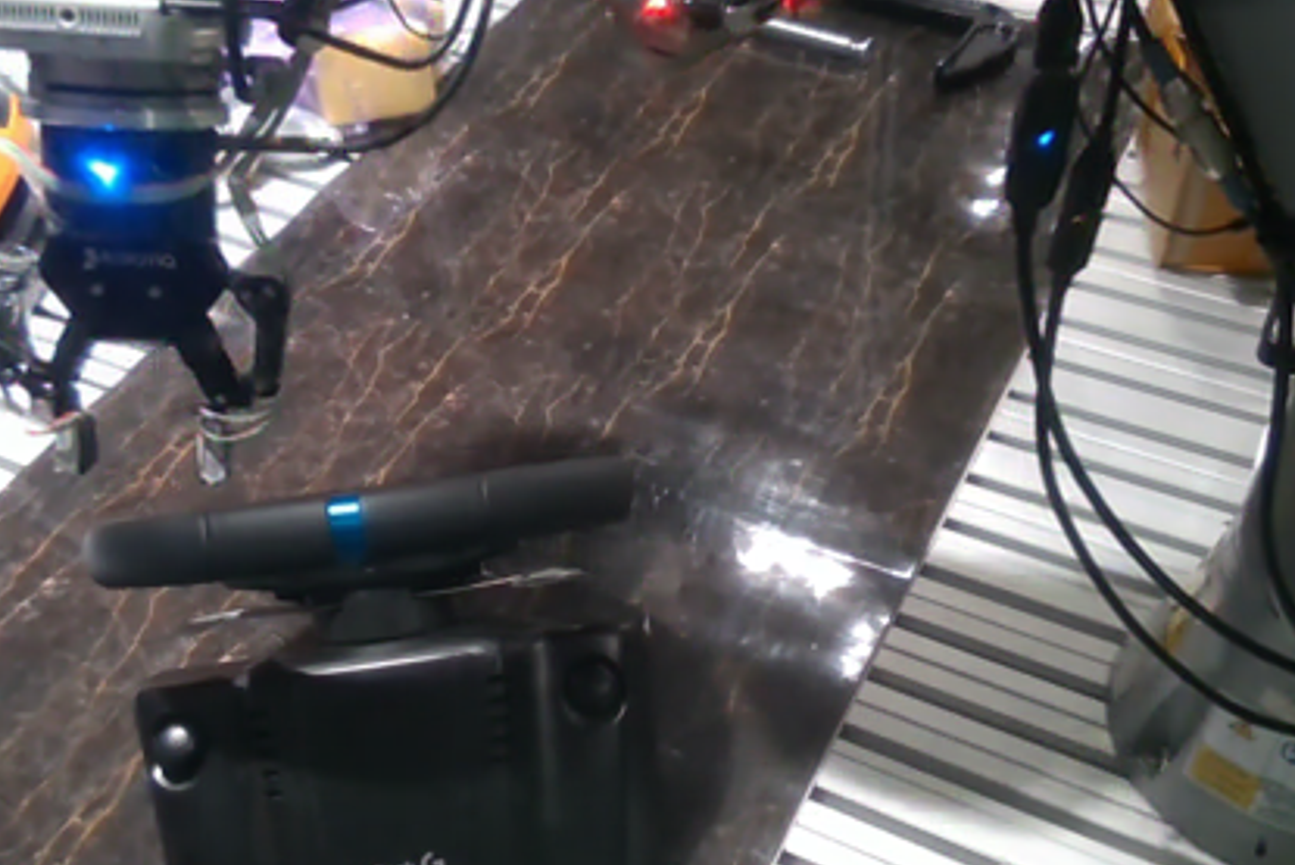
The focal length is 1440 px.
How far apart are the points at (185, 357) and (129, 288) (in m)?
0.040
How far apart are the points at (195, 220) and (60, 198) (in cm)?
5.7
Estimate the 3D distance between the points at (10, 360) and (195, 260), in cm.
10.2
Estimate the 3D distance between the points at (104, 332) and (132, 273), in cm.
3.3
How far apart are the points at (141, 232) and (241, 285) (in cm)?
5.4
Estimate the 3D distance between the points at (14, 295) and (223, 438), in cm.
11.4
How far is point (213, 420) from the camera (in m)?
0.691
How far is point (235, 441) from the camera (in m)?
0.706
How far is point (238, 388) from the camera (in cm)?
69.0
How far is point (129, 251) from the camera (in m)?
0.663
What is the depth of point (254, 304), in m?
0.672
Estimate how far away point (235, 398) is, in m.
0.692
